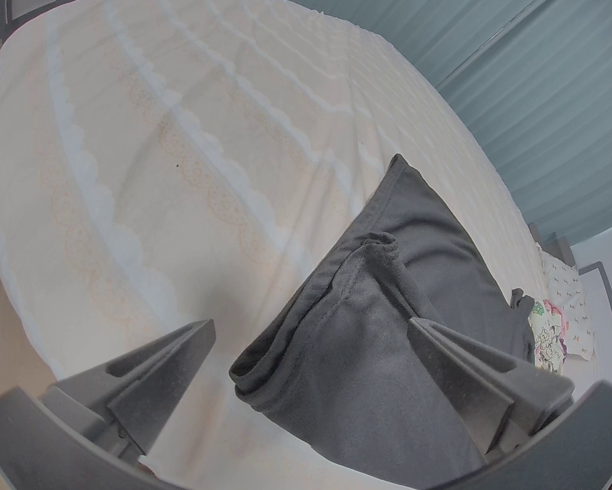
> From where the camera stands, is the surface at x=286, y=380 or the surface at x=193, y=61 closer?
surface at x=286, y=380
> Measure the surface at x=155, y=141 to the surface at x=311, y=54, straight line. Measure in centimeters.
30
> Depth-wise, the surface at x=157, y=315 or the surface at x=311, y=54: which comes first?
surface at x=157, y=315
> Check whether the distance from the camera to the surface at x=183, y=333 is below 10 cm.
Yep
